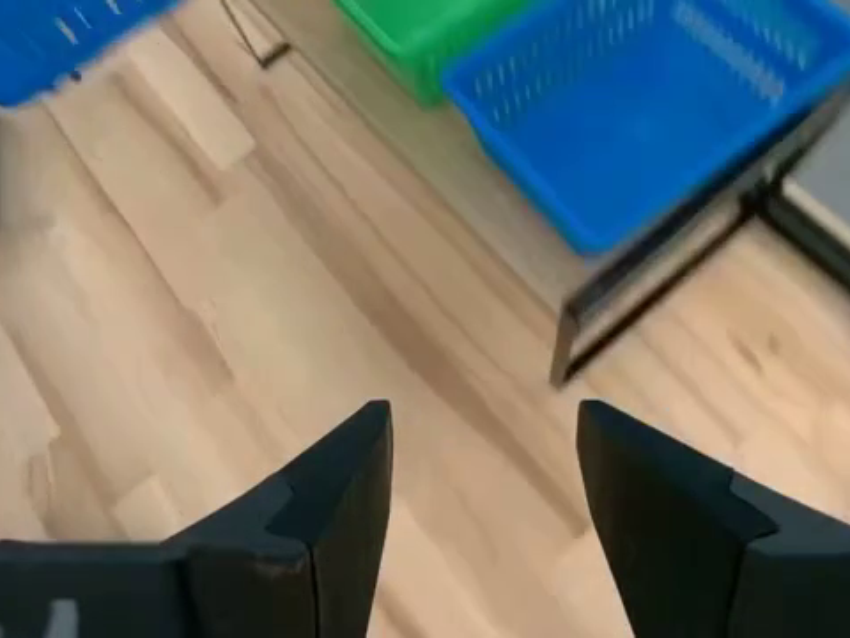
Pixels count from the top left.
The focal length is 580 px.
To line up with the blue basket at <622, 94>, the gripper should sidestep right.
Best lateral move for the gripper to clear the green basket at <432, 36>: right.
